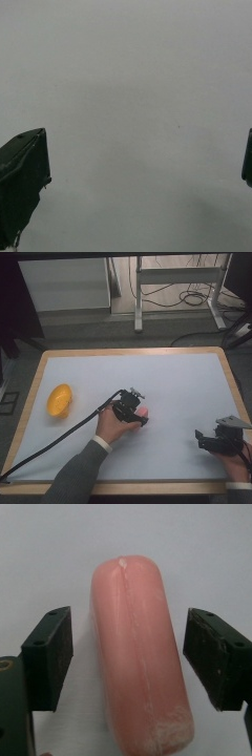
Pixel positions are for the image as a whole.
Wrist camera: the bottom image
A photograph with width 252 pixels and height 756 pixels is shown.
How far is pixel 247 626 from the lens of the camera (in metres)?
0.152

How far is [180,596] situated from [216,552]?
45 millimetres

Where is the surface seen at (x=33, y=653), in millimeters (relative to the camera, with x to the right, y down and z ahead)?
(-29, 8, 71)

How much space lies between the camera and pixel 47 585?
0.138 meters

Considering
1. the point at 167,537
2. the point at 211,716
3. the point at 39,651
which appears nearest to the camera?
the point at 39,651

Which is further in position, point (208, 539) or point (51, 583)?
point (208, 539)

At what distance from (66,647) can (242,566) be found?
0.444ft

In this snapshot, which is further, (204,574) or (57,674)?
(204,574)

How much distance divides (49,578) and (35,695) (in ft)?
0.280

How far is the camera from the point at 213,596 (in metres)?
0.153

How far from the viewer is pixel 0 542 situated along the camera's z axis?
0.140 meters

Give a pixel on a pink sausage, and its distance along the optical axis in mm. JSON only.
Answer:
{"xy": [138, 661], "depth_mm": 84}

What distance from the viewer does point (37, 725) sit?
0.399ft

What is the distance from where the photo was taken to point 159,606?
93mm

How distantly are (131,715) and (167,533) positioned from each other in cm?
12.7

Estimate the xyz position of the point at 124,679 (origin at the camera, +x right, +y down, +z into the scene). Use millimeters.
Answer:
(-1, 18, 84)

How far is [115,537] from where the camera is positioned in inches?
5.99

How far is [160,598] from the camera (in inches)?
3.75
